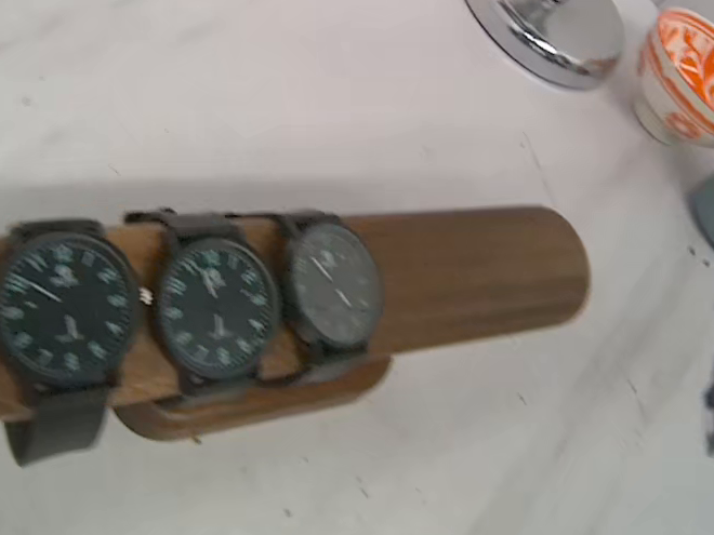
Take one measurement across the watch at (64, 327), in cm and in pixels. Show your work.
True size ≈ 5.9 cm
Edge pixels: (64, 219), (64, 451)
Size in the image = 451 − 219 = 232 px
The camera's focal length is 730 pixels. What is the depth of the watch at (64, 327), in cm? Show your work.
Distance = focal length × true size / size in the image = 730 × 5.9 / 232 = 18.6 cm
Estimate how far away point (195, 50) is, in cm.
38.4
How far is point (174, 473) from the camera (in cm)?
27.0
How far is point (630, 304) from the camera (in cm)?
43.9
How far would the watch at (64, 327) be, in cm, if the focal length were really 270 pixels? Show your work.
Distance = focal length × true size / size in the image = 270 × 5.9 / 232 = 6.9 cm
